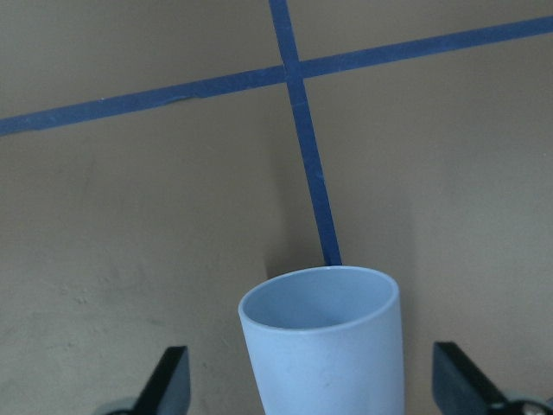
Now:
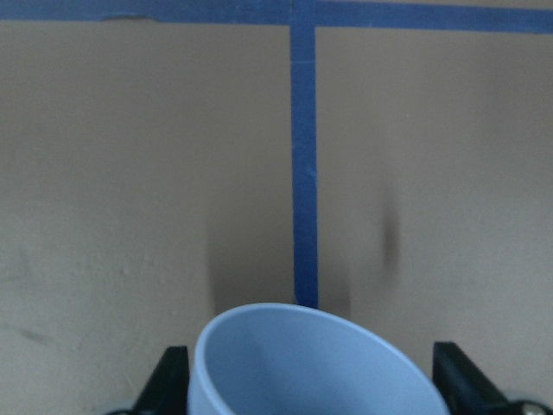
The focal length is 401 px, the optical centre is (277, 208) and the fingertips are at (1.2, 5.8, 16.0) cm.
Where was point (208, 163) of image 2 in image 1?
[249, 184]
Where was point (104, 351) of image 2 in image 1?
[204, 324]
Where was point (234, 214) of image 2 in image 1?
[273, 214]
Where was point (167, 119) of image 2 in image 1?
[217, 160]
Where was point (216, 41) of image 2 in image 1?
[240, 102]
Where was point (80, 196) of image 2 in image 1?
[170, 222]
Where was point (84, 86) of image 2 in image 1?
[161, 150]
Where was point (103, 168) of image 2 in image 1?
[181, 201]
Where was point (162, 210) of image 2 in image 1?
[225, 221]
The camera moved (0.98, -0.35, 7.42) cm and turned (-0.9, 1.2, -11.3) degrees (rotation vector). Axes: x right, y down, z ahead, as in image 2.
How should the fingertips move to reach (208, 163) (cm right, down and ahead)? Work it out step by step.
In image 1: (249, 184)
Lens distortion: small
With the camera's turn undone = (249, 184) rotated by (0.9, -1.2, 11.3) degrees = (246, 172)
Disparity in x = 246 - 208 = 38 px
Pixels from centre = 246 - 277 = -31 px
Depth = (focal length × move right - pixels from centre × move ahead) / disparity = (401 × 0.98 - (-31) × 7.42) / 38 = (392.98 - (-230.02)) / 38 = 623 / 38 = 16.4 cm
Right of the camera = (x - centre x) × depth / focal length = (208 - 277) × 16.4 / 401 = -2.8 cm
Down from the camera = (y - centre y) × depth / focal length = (163 - 208) × 16.4 / 401 = -1.8 cm
From the fingertips = (right, down, depth) - fingertips = (-2.8, -1.8, 16.4) - (1.2, 5.8, 16.0) = (-4.0, -7.6, 0.4) cm
Between the fingers? no
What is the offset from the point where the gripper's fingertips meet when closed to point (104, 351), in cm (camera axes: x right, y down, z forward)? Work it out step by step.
In image 1: (204, 324)
Lens distortion: small
With the camera's turn undone = (204, 324) rotated by (0.9, -1.2, 11.3) degrees = (175, 300)
Disparity in x = 175 - 104 = 71 px
Pixels from centre = 175 - 277 = -102 px
Depth = (focal length × move right - pixels from centre × move ahead) / disparity = (401 × 0.98 - (-102) × 7.42) / 71 = (392.98 - (-756.84)) / 71 = 1149.82 / 71 = 16.2 cm
Right of the camera = (x - centre x) × depth / focal length = (104 - 277) × 16.2 / 401 = -7.0 cm
Down from the camera = (y - centre y) × depth / focal length = (351 - 208) × 16.2 / 401 = 5.8 cm
From the fingertips = (right, down, depth) - fingertips = (-7.0, 5.8, 16.2) - (1.2, 5.8, 16.0) = (-8.2, 0.0, 0.2) cm
Between the fingers? no
